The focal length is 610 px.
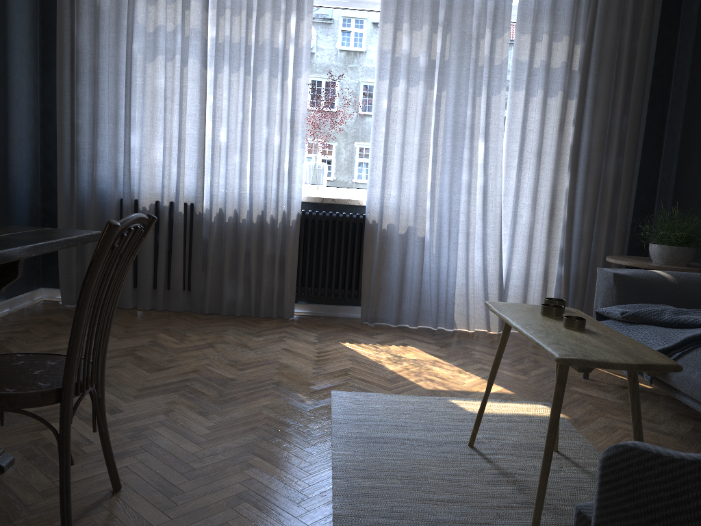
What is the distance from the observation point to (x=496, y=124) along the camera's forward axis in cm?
397

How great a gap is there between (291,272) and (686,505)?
3.40 metres

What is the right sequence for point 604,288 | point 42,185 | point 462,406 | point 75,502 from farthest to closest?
point 42,185
point 604,288
point 462,406
point 75,502

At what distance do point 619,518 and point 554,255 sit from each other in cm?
341

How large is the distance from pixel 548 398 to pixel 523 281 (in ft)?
4.81

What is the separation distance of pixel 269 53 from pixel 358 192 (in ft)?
3.71

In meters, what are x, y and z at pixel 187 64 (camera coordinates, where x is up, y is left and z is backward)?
(1.33, 1.05, -3.89)

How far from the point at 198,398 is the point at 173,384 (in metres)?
0.21

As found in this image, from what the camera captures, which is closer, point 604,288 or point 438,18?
point 604,288

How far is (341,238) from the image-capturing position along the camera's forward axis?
4118 mm

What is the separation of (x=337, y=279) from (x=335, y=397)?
1727 millimetres

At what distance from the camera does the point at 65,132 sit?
3.93 metres

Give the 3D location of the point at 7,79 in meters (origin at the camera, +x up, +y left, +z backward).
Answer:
(1.17, 2.07, -3.66)

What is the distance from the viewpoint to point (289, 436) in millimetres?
2222

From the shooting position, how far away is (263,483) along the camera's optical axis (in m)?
1.87

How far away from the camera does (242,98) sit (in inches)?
155

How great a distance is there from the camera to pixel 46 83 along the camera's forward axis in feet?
13.3

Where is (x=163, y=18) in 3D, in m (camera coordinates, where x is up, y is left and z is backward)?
(1.63, 1.20, -3.89)

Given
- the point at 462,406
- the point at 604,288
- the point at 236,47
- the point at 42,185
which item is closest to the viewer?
the point at 462,406

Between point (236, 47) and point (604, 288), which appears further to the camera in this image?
point (236, 47)

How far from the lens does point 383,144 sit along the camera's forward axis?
13.2ft

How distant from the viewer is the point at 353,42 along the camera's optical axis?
4.29 metres

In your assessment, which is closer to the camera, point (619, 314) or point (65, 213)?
point (619, 314)
